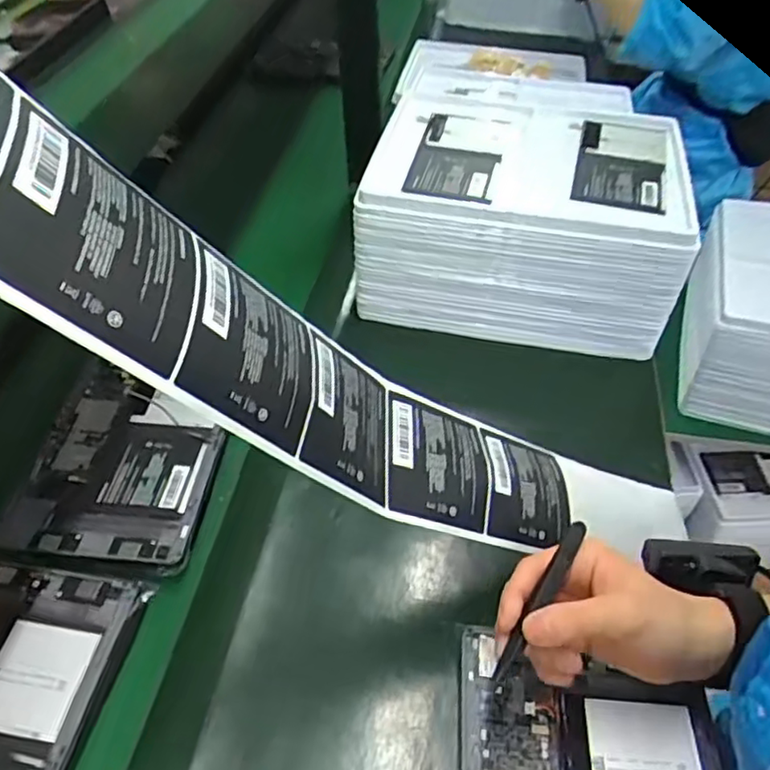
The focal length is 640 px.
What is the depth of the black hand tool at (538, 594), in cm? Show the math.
Edges: (583, 523), (496, 682)
Physical size parallel to the image plane ≈ 10.7 cm
Apparent size = √((583 − 496)² + (682 − 523)²) = 181 px
Distance = focal length × physical size ÷ apparent size = 640 × 10.7 ÷ 181 = 37.8 cm
